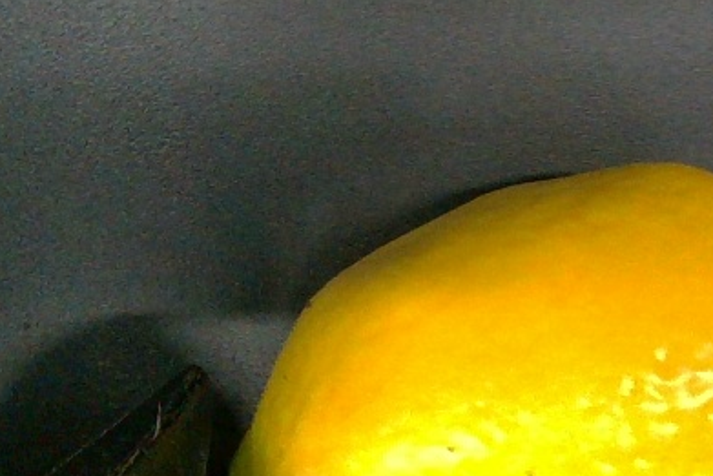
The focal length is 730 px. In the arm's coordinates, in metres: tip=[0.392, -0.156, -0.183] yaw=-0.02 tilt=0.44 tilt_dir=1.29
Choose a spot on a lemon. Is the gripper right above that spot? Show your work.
Lemon: pixel (540, 409)
Where the gripper would land: (506, 397)
Gap right in the image ≈ -0.002 m
Gap up in the image ≈ 0.008 m
Image right, in the arm's axes = (cos(yaw), sin(yaw)) = (cos(-0.02), sin(-0.02)) = (1.000, -0.020)
Image up, in the arm's axes = (-sin(yaw), cos(yaw)) = (0.020, 1.000)
Move = gap right × image right + gap up × image up = -0.002 × (1.000, -0.020) + 0.008 × (0.020, 1.000) = (-0.002, 0.008) m
Target = tip + move = (0.392, -0.156) + (-0.002, 0.008) = (0.390, -0.148) m
Distance to move = √((-0.002)² + 0.008²) = 0.008 m
Lined up (within 0.02 m)? 0.008 < 0.02, so yes
